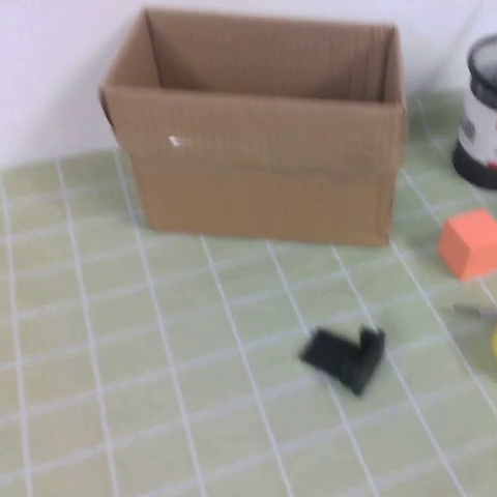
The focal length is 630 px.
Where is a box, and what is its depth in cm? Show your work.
Position in the image: (261, 126)
Opposite edges: (107, 116), (406, 138)
Apparent size = √((406 − 107)² + (138 − 116)²) = 300 px
True size ≈ 20.2 cm
Distance = focal length × true size ÷ apparent size = 630 × 20.2 ÷ 300 = 42.4 cm
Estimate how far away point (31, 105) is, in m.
0.525
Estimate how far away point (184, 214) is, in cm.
49.7
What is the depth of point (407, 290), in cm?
48.3
